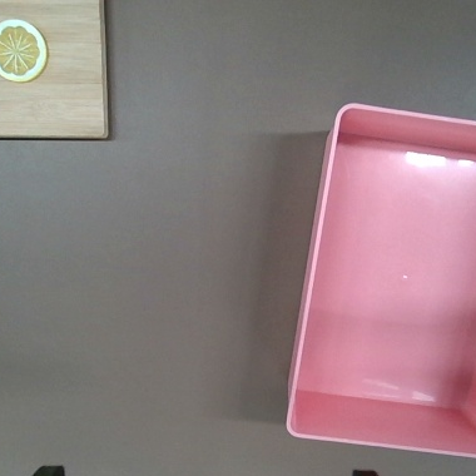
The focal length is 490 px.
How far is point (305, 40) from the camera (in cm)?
50.1
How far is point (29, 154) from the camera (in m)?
0.528
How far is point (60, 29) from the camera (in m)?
0.486
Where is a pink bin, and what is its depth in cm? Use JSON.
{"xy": [449, 218], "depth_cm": 54.0}
